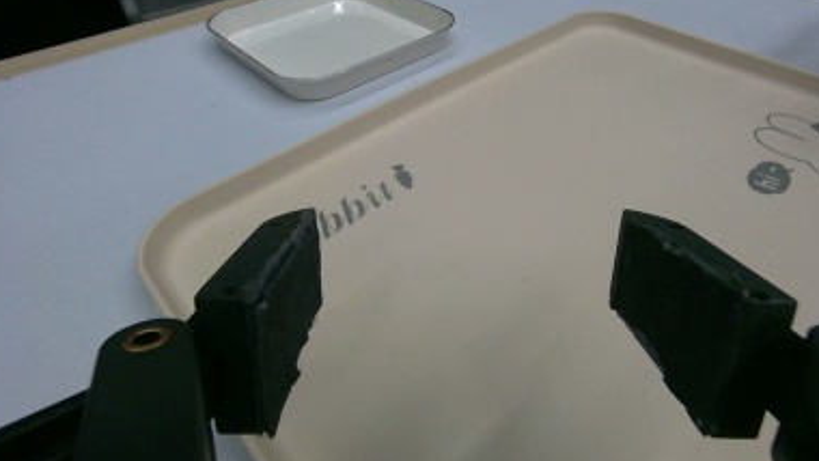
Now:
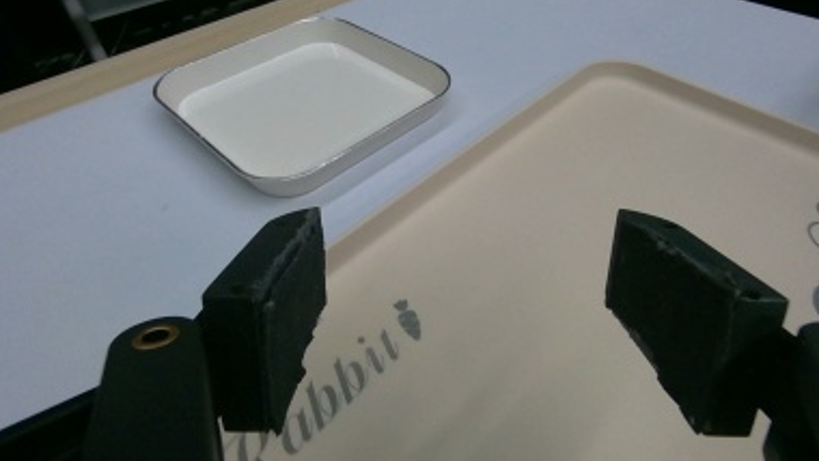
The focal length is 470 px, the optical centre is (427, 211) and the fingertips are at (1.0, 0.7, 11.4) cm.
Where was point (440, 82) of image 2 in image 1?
[446, 23]
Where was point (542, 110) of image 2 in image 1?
[532, 45]
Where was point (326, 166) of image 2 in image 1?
[345, 74]
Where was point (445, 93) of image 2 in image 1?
[447, 30]
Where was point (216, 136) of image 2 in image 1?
[257, 60]
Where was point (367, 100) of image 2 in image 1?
[382, 39]
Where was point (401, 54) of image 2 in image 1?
[415, 4]
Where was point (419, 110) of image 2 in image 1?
[423, 41]
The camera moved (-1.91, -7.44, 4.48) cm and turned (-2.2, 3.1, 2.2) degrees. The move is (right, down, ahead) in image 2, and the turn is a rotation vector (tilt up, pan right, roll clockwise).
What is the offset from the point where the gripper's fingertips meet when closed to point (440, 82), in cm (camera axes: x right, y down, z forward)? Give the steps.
Match in image 1: (446, 23)
Lens distortion: small
Corrected for the turn = (446, 23) rotated by (2.2, -3.1, -2.2) degrees = (413, 2)
Parallax in y = 2 - 82 = -80 px
Pixels from centre = 2 - 211 = -209 px
Depth = (focal length * move down - pixels from centre * move ahead) / parallax = (470 * (-7.44) - (-209) * 4.48) / (-80) = (-3496.8 - (-936.32)) / (-80) = -2560.48 / (-80) = 32.0 cm
Right of the camera = (x - centre x) * depth / focal length = (440 - 427) * 32.0 / 470 = 0.9 cm
Down from the camera = (y - centre y) * depth / focal length = (82 - 211) * 32.0 / 470 = -8.8 cm
Offset = (right, down, depth) - fingertips = (0.9, -8.8, 32.0) - (1.0, 0.7, 11.4) = (-0.1, -9.5, 20.6) cm
Would closing now pinch that exact spot? no
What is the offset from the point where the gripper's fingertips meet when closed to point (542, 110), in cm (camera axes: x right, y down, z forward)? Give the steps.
Match in image 1: (532, 45)
Lens distortion: small
Corrected for the turn = (532, 45) rotated by (2.2, -3.1, -2.2) degrees = (500, 23)
Parallax in y = 23 - 110 = -87 px
Pixels from centre = 23 - 211 = -188 px
Depth = (focal length * move down - pixels from centre * move ahead) / parallax = (470 * (-7.44) - (-188) * 4.48) / (-87) = (-3496.8 - (-842.24)) / (-87) = -2654.56 / (-87) = 30.5 cm
Right of the camera = (x - centre x) * depth / focal length = (542 - 427) * 30.5 / 470 = 7.5 cm
Down from the camera = (y - centre y) * depth / focal length = (110 - 211) * 30.5 / 470 = -6.6 cm
Offset = (right, down, depth) - fingertips = (7.5, -6.6, 30.5) - (1.0, 0.7, 11.4) = (6.5, -7.3, 19.1) cm
Would closing now pinch that exact spot? no
